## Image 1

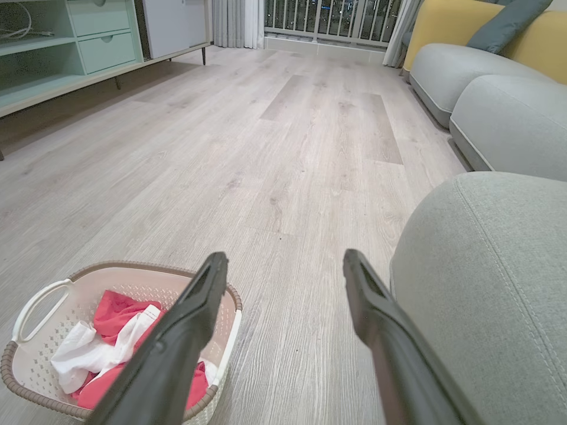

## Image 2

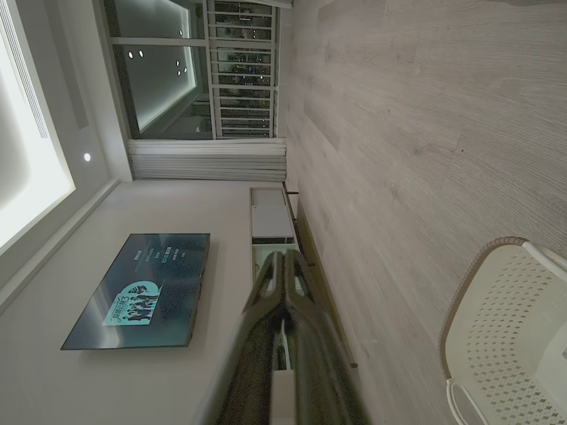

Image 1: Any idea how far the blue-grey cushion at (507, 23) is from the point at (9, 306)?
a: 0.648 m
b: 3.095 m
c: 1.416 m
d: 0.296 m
b
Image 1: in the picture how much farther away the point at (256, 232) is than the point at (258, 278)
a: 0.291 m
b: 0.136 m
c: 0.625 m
b
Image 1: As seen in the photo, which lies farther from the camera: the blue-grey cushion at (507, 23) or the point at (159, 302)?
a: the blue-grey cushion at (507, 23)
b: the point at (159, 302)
a
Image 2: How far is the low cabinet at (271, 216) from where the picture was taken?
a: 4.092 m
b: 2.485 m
b
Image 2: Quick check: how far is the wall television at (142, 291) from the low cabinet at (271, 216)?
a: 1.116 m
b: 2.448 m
a
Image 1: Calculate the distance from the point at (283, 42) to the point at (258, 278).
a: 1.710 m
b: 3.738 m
b
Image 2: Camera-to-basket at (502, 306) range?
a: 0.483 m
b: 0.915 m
a
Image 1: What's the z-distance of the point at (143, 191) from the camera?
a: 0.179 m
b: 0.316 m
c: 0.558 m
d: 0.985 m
d
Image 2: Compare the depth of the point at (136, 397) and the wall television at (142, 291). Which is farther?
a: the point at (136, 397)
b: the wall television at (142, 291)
b
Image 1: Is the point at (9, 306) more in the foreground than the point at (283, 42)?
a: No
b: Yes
b
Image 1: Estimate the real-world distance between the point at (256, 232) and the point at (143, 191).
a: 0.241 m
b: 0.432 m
b
